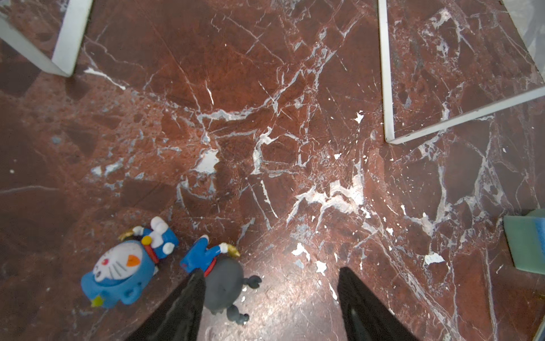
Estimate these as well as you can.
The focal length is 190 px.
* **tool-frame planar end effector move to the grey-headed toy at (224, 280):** Left 2.8 cm, down 2.2 cm.
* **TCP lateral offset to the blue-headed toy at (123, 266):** Left 7.9 cm.
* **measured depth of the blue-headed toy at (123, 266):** 10.2 cm.
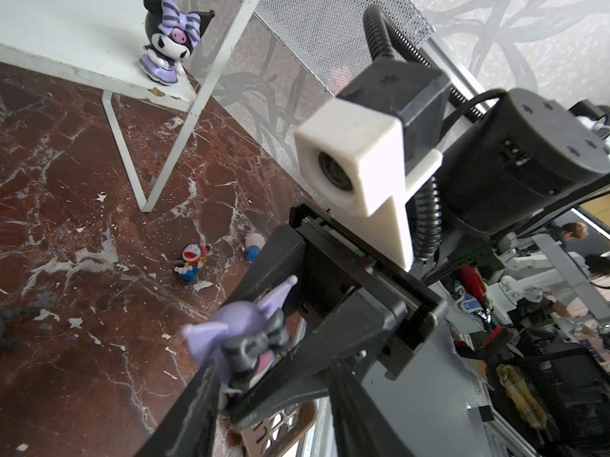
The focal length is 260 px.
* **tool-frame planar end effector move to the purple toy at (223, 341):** Left 1.8 cm, up 0.9 cm.
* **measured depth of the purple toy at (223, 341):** 9.6 cm.
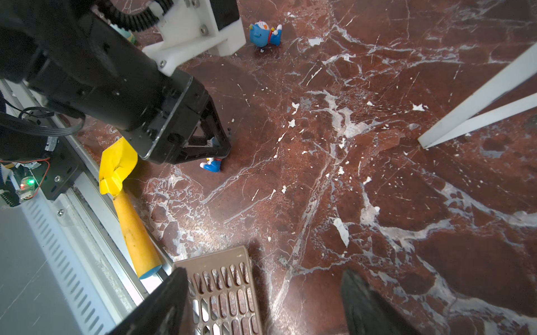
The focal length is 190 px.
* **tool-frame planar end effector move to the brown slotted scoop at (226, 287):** Left 3.6 cm, down 11.3 cm.
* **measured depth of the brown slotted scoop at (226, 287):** 20.6 cm.
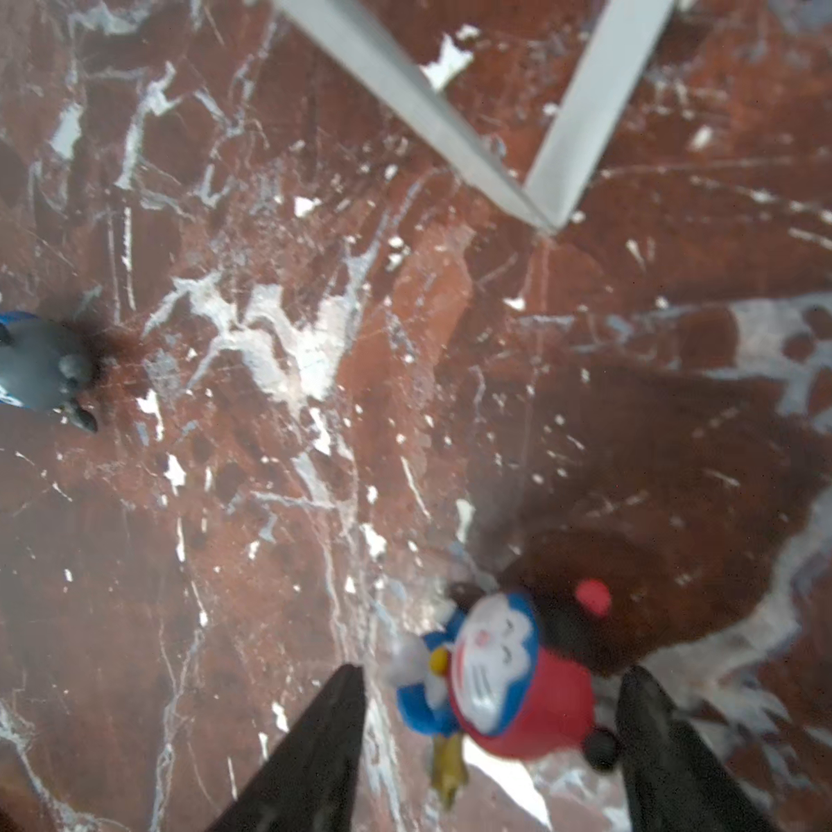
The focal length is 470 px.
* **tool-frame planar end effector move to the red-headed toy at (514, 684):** Right 0.6 cm, up 1.1 cm.
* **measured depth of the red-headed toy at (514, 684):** 8.3 cm.
